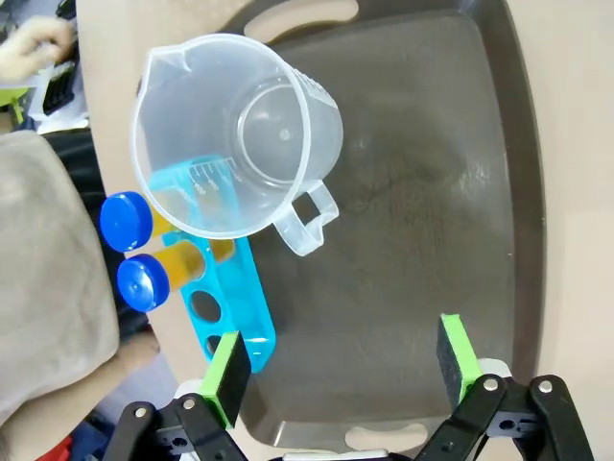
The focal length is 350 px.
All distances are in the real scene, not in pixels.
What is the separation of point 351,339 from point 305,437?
0.445 ft

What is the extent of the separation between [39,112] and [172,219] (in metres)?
1.48

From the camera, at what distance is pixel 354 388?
1.017 ft

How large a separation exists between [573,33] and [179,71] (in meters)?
0.28

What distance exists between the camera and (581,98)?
0.19 m

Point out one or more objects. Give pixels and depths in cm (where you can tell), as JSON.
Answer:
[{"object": "dark brown tray", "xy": [423, 192], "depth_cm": 24.3}, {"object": "clear measuring beaker", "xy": [235, 134]}, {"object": "small blue rack", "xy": [252, 326], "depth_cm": 27.3}]

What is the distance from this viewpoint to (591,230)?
0.22 meters

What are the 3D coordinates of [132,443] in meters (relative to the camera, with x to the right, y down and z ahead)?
(-0.051, 0.060, 0.079)

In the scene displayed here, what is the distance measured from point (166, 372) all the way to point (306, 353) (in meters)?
1.73

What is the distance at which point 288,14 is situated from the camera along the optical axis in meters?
0.22

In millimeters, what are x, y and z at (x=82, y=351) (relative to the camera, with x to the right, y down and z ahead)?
(-281, 142, 351)

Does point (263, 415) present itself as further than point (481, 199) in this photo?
Yes

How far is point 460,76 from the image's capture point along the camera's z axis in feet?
0.69

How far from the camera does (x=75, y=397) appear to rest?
371 mm

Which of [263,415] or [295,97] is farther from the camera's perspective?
[263,415]

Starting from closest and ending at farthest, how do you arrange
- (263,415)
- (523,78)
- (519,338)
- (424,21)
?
(523,78) < (424,21) < (519,338) < (263,415)

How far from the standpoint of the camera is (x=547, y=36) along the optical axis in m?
0.19

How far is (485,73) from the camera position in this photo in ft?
0.68
